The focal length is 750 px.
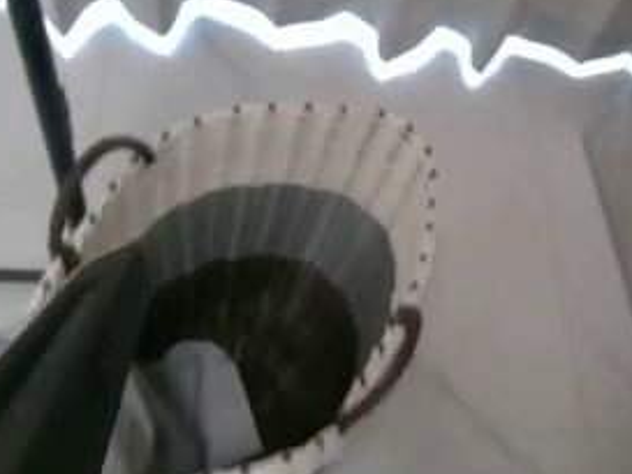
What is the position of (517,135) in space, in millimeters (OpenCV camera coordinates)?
(385, -194, 1437)

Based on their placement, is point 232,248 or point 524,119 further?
point 524,119

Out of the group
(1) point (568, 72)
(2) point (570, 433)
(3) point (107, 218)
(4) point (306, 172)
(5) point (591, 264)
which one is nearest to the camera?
(3) point (107, 218)

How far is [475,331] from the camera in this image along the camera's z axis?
3.993 ft

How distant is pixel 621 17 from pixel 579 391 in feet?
2.387

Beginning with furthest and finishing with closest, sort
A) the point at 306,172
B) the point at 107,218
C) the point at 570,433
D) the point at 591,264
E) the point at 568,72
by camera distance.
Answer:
the point at 568,72 → the point at 591,264 → the point at 570,433 → the point at 306,172 → the point at 107,218

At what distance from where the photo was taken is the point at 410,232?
2.722 ft

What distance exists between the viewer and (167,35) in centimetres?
140.9

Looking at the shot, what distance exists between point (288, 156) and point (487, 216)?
57.6 cm

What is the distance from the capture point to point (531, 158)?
4.642 ft

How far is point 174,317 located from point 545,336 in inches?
23.84

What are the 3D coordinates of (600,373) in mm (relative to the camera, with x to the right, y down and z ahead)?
(472, 227, 1208)

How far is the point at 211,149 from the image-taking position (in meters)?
0.808

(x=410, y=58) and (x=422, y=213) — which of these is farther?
(x=410, y=58)

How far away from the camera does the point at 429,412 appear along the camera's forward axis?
1.137 metres

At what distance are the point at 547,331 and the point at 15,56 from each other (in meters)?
1.024

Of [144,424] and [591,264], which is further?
[591,264]

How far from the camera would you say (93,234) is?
2.336 feet

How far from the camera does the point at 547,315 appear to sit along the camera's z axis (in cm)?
124.9

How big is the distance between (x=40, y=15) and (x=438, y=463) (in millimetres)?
810

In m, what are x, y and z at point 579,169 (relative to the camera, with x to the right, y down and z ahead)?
(0.506, -0.129, 1.426)

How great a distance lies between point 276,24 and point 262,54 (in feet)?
0.203

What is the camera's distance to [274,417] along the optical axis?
1073mm
